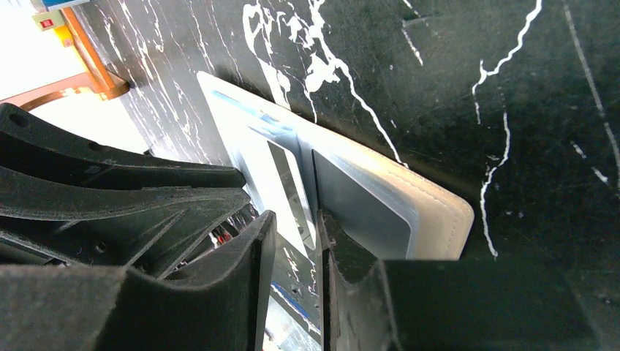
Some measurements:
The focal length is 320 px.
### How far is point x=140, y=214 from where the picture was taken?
16.2cm

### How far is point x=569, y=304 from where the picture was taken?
3.1cm

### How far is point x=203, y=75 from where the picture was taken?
17.6cm

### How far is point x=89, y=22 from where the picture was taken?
39.4cm

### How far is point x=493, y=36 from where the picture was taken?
6.2cm

